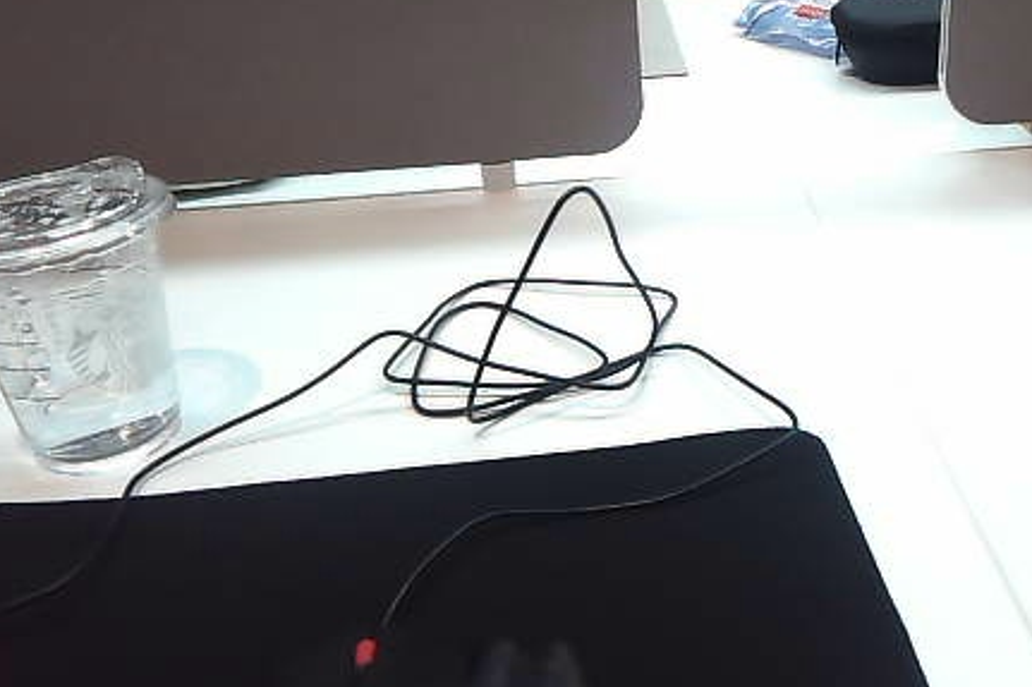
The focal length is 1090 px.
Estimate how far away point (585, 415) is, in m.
0.47
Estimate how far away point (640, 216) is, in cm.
68.7
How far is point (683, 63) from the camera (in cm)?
103.6
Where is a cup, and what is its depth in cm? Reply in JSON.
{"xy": [46, 259], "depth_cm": 41.2}
